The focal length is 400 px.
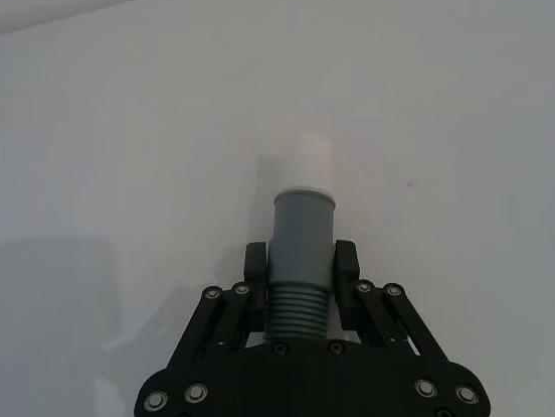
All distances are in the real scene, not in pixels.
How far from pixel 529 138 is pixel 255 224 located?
13.0cm

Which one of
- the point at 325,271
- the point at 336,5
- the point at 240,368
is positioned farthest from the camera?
the point at 336,5

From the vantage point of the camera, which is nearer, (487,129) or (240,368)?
(240,368)

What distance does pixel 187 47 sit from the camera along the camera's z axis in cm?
21.9

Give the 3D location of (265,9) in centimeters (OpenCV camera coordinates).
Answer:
(-0.6, -11.3, 22.5)

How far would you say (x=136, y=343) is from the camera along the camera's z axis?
0.160m

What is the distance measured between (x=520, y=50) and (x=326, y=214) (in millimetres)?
136

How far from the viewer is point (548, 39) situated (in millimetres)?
201

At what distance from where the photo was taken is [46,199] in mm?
183

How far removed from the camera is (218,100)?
203mm

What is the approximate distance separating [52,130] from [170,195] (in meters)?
0.072

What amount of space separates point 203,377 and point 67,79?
0.181 m

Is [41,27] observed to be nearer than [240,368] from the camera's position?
No

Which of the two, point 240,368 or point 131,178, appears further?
point 131,178

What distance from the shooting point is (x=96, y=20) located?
0.769ft

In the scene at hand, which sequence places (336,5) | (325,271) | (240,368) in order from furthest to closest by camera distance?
(336,5) > (325,271) > (240,368)

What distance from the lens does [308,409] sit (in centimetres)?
9.7

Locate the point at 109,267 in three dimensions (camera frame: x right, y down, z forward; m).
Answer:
(-0.072, 0.025, 0.171)

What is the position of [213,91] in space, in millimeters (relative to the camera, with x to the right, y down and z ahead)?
(-33, -60, 206)

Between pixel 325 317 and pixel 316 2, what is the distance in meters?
0.176

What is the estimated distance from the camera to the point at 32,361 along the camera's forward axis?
0.509 ft

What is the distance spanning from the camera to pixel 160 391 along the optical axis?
0.336 feet

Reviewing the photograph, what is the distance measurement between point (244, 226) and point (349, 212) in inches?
1.84
